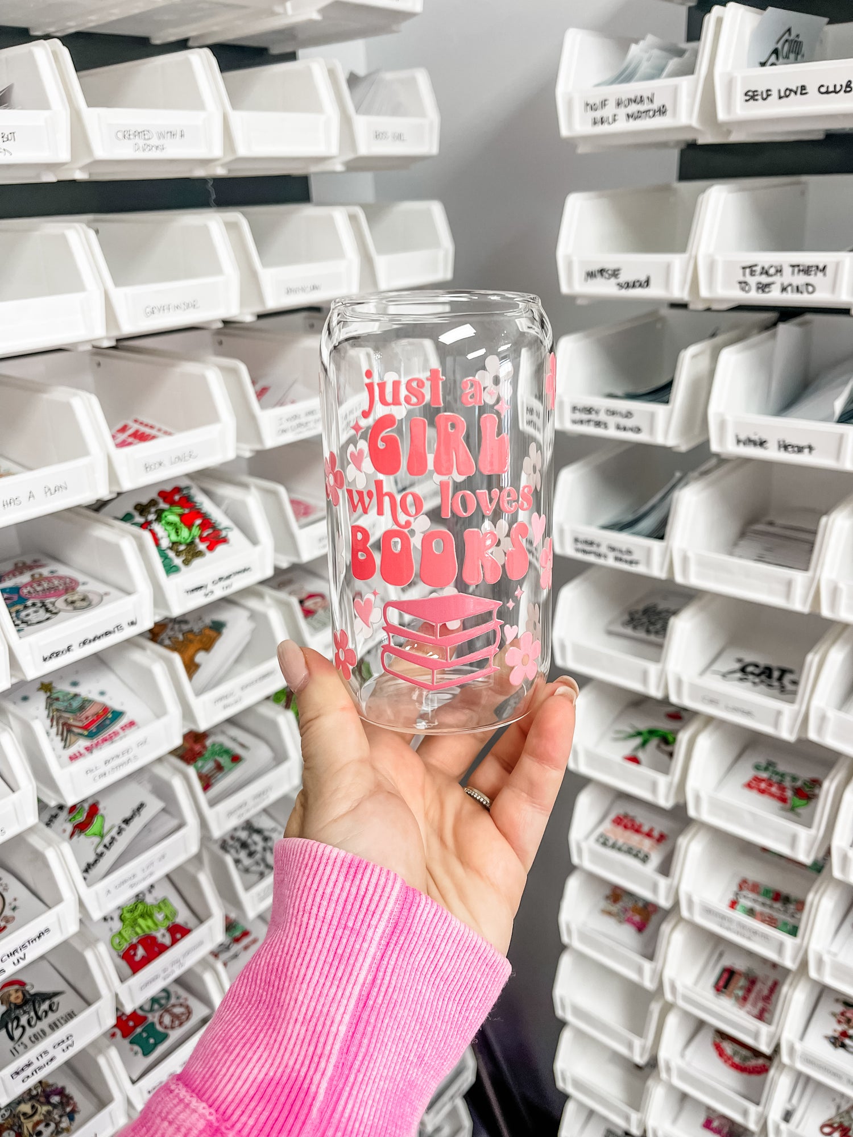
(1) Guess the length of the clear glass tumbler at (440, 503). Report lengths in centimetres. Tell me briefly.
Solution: The span of the clear glass tumbler at (440, 503) along its longest direction is 13.2 cm.
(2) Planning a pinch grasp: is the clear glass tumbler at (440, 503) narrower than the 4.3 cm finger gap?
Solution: no
